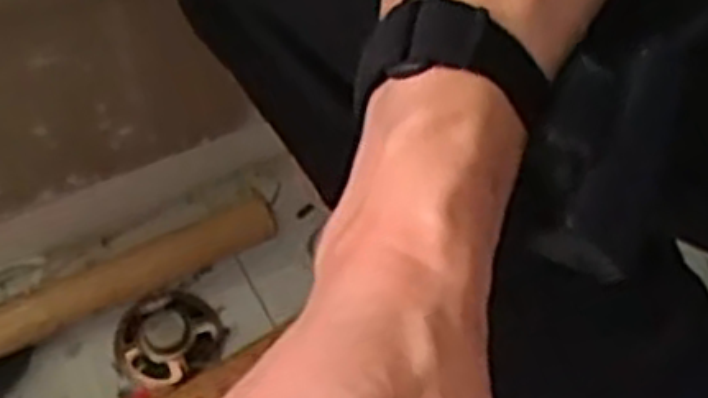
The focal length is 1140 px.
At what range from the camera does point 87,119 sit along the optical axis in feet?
2.21

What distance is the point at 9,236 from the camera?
2.550 ft

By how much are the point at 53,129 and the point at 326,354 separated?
42.3 cm

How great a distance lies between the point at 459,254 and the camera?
307 millimetres

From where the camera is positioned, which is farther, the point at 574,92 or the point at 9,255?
the point at 9,255

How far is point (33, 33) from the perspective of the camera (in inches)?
23.40

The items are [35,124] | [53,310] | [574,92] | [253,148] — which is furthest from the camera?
[253,148]

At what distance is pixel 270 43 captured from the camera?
44.5cm

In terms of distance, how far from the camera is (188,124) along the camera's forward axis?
715mm

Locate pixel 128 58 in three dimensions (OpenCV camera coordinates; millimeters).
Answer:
(-125, -78, 640)

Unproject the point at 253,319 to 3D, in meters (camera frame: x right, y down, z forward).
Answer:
(-0.072, 0.087, 0.814)

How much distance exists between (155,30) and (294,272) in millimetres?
269

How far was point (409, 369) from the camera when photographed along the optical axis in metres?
0.28

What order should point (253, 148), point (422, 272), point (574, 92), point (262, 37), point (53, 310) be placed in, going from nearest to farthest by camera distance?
point (422, 272) < point (574, 92) < point (262, 37) < point (53, 310) < point (253, 148)

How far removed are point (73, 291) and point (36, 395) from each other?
0.291 feet

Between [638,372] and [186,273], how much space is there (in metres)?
0.32

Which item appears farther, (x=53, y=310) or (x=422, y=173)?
(x=53, y=310)

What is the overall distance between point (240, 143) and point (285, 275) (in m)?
0.10

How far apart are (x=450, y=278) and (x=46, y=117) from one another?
414 millimetres

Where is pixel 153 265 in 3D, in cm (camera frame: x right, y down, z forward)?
(-13.4, 4.5, 76.6)

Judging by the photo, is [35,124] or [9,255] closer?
[35,124]

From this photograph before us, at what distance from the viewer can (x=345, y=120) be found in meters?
0.47

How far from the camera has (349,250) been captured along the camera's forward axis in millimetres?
320
